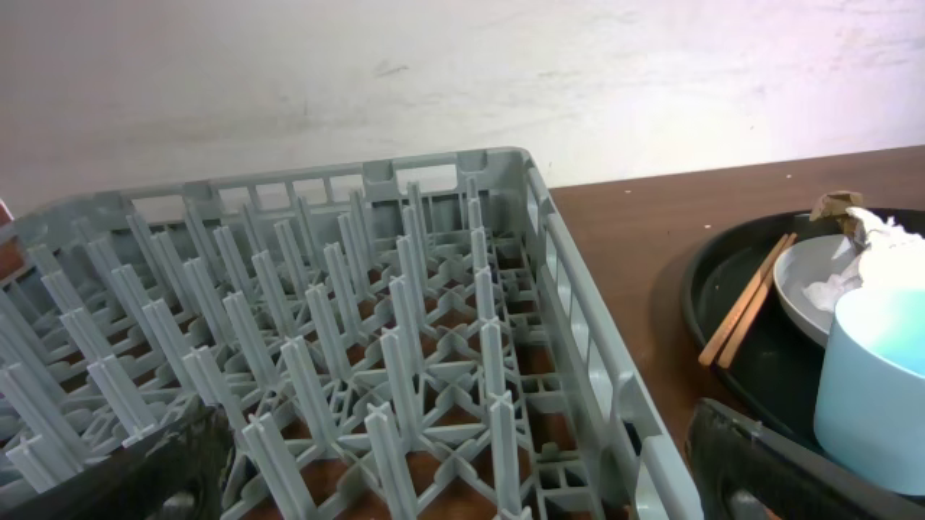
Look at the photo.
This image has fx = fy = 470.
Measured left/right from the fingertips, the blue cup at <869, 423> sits 19.5 cm right.
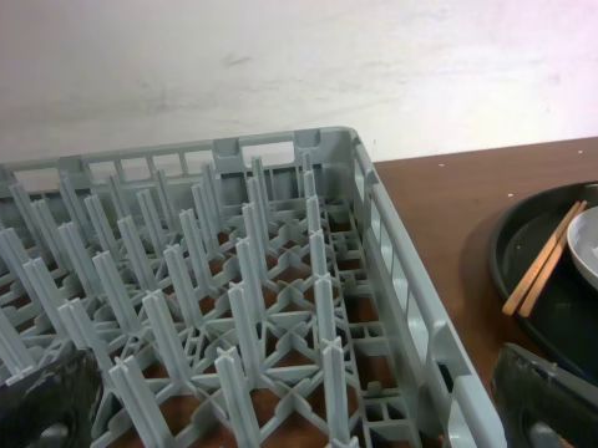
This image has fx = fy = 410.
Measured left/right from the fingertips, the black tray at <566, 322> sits 20.7 cm right.
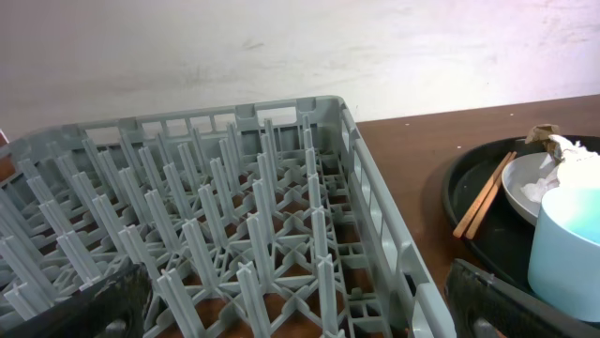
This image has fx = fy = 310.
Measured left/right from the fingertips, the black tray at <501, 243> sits 20.7 cm right.
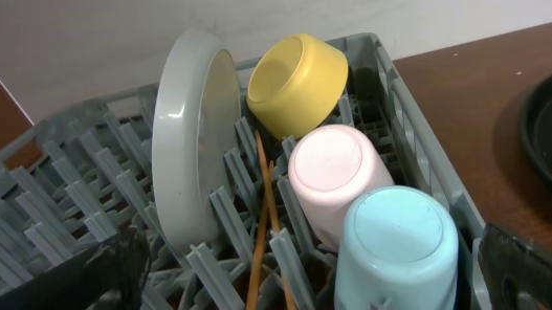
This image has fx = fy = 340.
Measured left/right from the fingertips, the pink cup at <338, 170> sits 1.4 cm right.
